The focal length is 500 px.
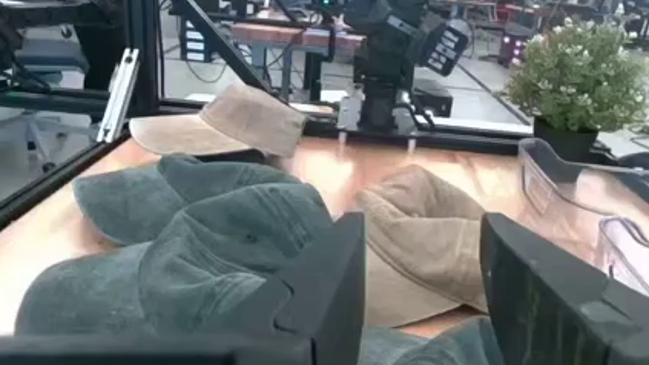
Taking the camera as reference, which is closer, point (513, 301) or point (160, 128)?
point (513, 301)

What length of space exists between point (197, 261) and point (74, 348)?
0.985ft

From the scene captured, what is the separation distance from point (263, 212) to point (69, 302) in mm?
131

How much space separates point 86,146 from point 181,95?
193 millimetres

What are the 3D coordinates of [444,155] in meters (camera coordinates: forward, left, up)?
(0.751, -0.184, 0.041)

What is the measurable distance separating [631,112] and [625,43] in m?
0.100

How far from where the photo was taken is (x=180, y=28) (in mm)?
775

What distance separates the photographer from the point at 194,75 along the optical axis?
2.680 feet

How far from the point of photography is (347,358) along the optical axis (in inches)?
3.52

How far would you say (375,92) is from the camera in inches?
29.65

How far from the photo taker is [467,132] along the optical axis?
0.810 m

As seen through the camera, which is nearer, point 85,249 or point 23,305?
point 23,305

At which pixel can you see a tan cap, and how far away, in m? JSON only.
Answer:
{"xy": [418, 244], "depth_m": 0.396}

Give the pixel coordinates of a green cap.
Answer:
(191,235)

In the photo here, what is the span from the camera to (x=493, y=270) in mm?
93

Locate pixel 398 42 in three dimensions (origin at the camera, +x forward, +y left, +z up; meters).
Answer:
(0.600, -0.091, 0.173)

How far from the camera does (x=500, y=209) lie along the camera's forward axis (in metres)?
0.586

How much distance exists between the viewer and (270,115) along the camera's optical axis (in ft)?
1.834

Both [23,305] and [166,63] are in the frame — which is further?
[166,63]
